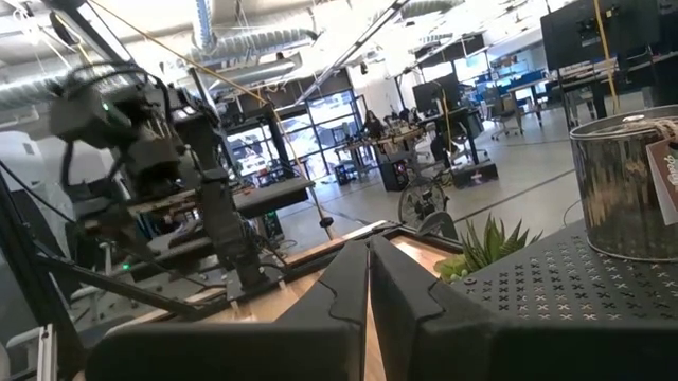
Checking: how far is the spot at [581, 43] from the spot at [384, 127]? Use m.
3.147 m
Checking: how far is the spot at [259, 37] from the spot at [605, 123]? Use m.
4.520 m
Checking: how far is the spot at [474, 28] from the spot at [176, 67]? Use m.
4.213 m
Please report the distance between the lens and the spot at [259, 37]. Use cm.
421.1 cm
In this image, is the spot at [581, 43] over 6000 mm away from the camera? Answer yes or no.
No
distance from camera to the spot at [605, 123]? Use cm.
25.6 cm
